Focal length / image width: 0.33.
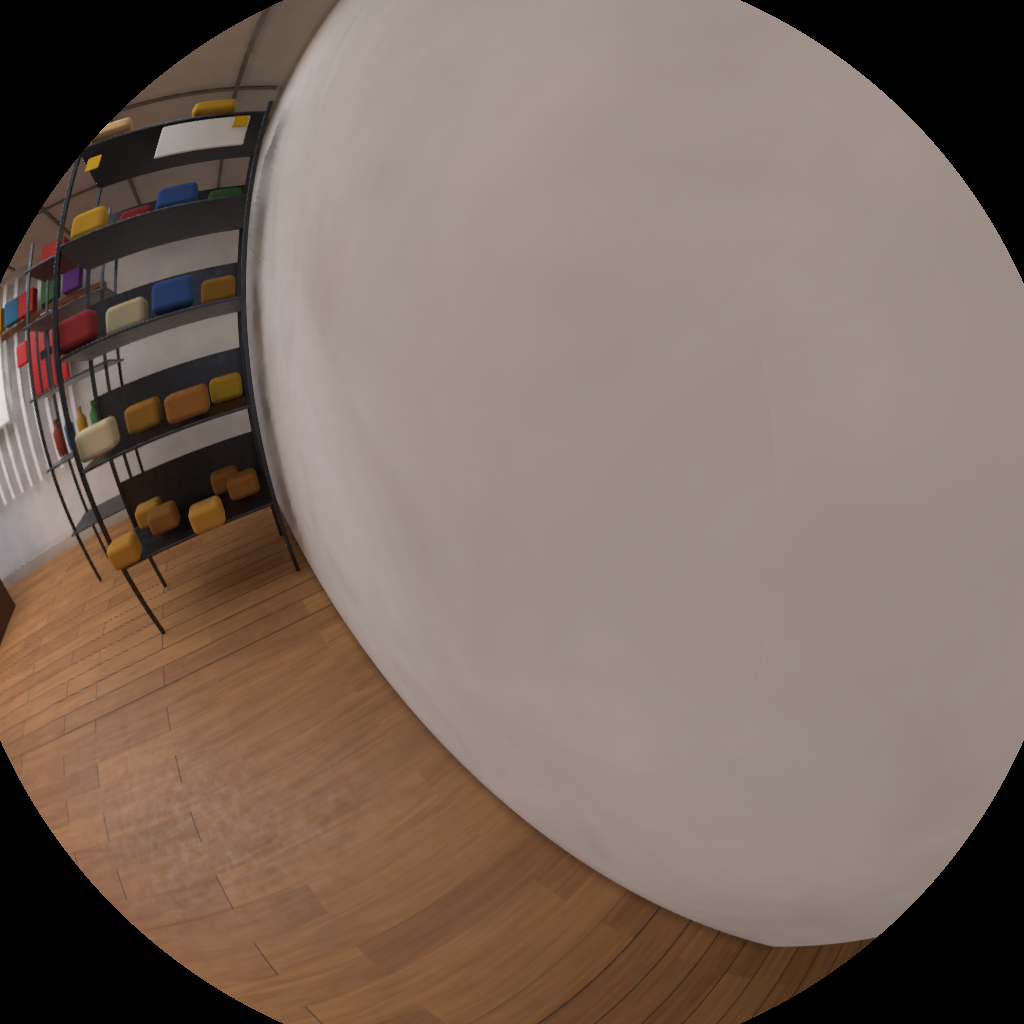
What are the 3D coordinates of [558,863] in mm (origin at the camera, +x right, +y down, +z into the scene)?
(135, 1024, 594)

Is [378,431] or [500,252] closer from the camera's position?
[500,252]

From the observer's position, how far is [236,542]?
1770mm

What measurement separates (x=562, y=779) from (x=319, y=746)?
96.2 cm

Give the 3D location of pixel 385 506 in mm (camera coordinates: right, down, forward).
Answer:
(-186, -8, 473)

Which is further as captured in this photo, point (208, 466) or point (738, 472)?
point (208, 466)

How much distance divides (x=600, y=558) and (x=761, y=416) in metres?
0.140

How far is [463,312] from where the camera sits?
9.25 inches

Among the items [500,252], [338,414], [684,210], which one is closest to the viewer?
[684,210]

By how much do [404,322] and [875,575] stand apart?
41.7 centimetres

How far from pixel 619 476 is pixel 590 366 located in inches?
2.68

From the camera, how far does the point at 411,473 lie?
1.244ft

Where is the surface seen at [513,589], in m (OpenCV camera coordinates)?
(0.001, 0.073, 0.314)

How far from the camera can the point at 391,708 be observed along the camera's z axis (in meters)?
1.045

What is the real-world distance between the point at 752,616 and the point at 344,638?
1522 mm

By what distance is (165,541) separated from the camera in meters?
1.016

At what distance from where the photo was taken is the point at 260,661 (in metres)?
1.093

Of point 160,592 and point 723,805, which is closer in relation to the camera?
point 723,805

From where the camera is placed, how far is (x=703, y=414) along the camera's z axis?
147 millimetres

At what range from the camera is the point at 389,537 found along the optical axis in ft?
1.655

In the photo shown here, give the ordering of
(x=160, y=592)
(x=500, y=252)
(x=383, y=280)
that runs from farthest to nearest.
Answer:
1. (x=160, y=592)
2. (x=383, y=280)
3. (x=500, y=252)

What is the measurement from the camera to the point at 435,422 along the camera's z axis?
0.311 m

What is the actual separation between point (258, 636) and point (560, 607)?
5.326 ft
